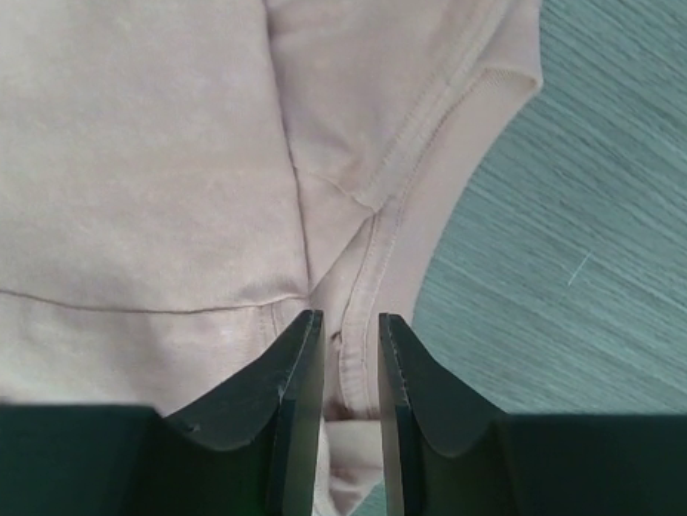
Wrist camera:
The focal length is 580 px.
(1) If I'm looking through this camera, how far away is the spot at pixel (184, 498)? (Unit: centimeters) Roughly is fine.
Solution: Approx. 5cm.
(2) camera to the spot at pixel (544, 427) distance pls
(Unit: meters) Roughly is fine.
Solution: Approx. 0.03m.
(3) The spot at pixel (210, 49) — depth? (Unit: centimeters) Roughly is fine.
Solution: Approx. 18cm.
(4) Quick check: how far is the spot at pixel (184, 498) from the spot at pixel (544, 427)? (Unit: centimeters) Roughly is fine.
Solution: Approx. 3cm.
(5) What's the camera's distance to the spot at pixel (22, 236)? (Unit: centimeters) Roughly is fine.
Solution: Approx. 20cm.
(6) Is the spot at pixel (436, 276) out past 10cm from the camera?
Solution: Yes.
